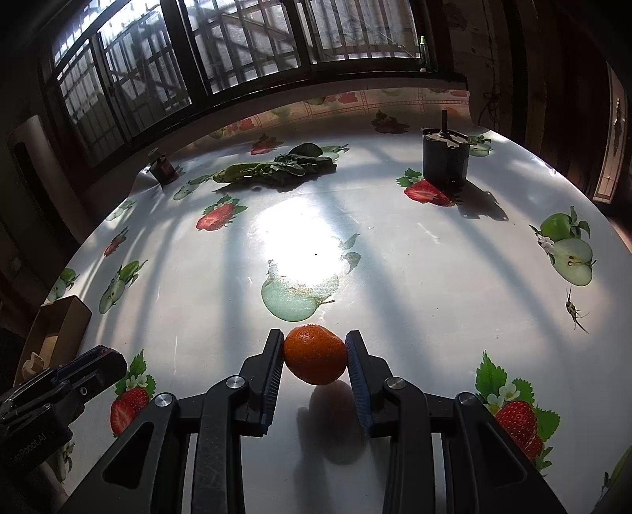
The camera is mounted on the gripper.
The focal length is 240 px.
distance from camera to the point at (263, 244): 0.23 m
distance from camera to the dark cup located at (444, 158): 0.22 m
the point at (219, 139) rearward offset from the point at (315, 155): 0.18 m
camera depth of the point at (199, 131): 1.03 m
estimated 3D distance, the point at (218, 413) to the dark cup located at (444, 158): 0.29 m
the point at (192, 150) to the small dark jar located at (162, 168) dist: 0.10 m
